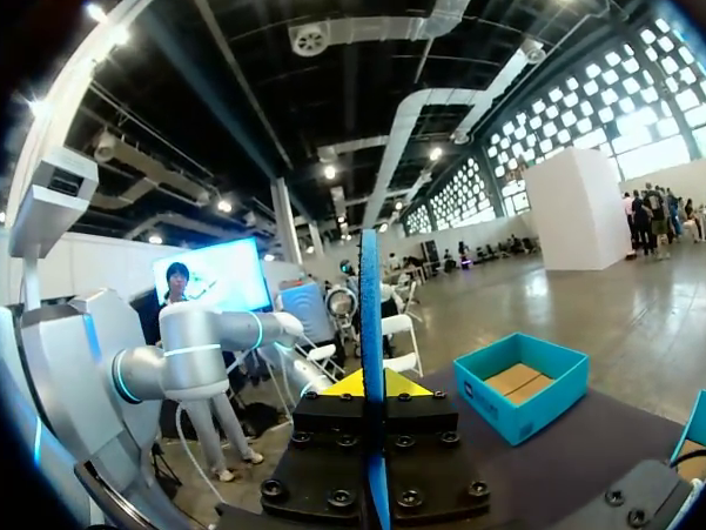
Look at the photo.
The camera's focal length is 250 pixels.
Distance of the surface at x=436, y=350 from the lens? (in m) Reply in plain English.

Estimated at 2.89 m.

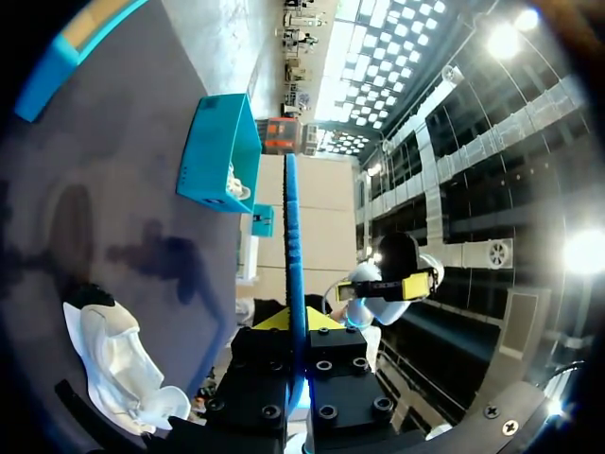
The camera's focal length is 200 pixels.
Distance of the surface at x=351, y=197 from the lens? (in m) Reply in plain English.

Estimated at 2.64 m.

